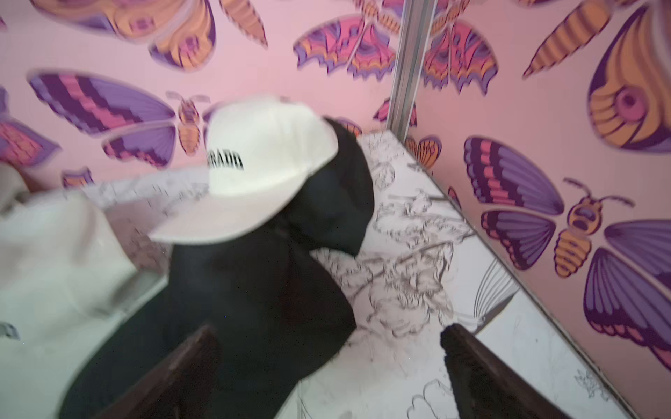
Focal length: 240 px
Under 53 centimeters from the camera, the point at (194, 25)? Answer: yes
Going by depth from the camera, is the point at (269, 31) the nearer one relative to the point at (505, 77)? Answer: no
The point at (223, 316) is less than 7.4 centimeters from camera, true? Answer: no
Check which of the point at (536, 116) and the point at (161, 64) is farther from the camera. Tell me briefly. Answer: The point at (161, 64) is the farther one.
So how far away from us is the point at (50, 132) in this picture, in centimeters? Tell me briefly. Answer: Depth: 36.5 centimeters.
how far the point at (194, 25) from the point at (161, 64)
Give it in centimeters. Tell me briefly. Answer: Roughly 7.4 centimeters.
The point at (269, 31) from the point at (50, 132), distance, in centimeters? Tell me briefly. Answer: roughly 37.0 centimeters
